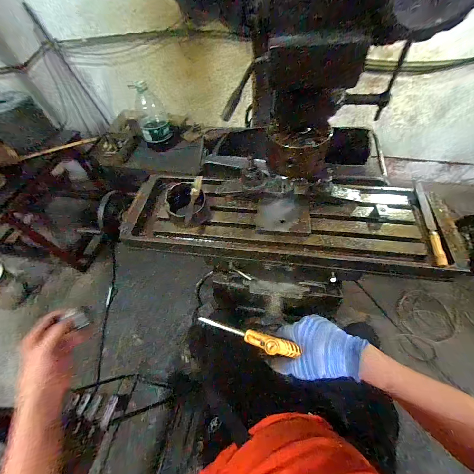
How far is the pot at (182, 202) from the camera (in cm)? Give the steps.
Opposite edges: (165, 208), (209, 208)
Real span parallel to the image plane: about 11.2 cm
Apparent span = 209 - 165 = 44 px
Focal length: about 230 px
Distance from the camera = focal length * real span / apparent span = 230 * 11.2 / 44 = 58.5 cm
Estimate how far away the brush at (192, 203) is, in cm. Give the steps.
Opposite edges: (199, 176), (187, 225)
Real span parallel to the image plane: about 12.7 cm
Apparent span = sqrt((199 - 187)^2 + (225 - 176)^2) = 50 px
Distance from the camera = focal length * real span / apparent span = 230 * 12.7 / 50 = 58.4 cm
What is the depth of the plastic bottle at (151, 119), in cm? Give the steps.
Opposite edges: (139, 81), (162, 149)
Real span parallel to the image plane: about 42.0 cm
Apparent span = sqrt((162 - 139)^2 + (149 - 81)^2) = 72 px
Distance from the camera = focal length * real span / apparent span = 230 * 42.0 / 72 = 134.2 cm
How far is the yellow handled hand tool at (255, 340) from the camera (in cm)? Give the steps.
Opposite edges: (198, 321), (301, 351)
Real span parallel to the image plane: about 15.7 cm
Apparent span = sqrt((301 - 198)^2 + (351 - 321)^2) = 107 px
Distance from the camera = focal length * real span / apparent span = 230 * 15.7 / 107 = 33.7 cm
